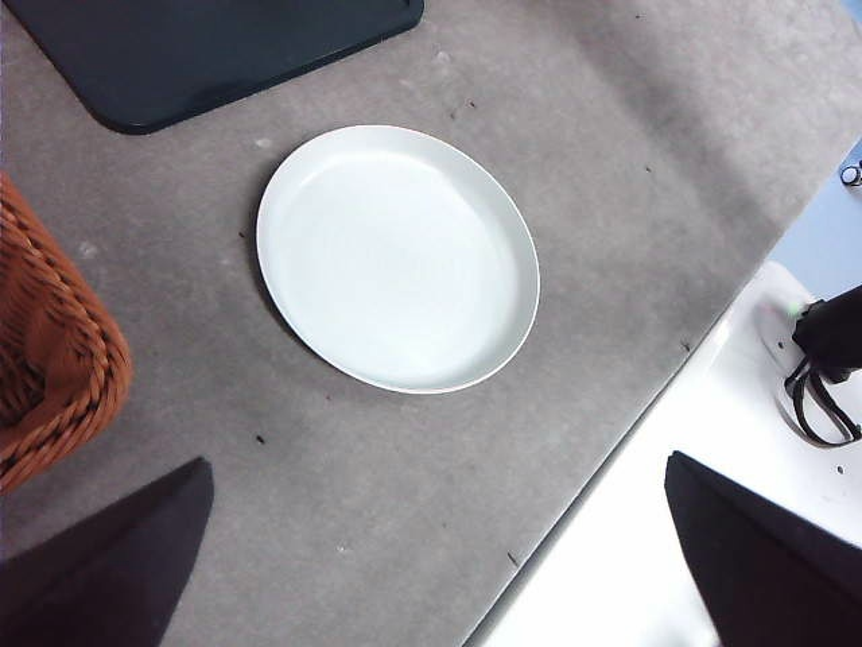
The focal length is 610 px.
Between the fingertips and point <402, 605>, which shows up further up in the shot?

The fingertips.

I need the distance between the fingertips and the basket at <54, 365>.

22.9 centimetres.

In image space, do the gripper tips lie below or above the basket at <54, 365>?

Below.

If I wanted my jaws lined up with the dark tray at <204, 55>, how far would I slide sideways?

15.3 centimetres left.

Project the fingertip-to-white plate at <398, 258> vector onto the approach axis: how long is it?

28.4 centimetres.

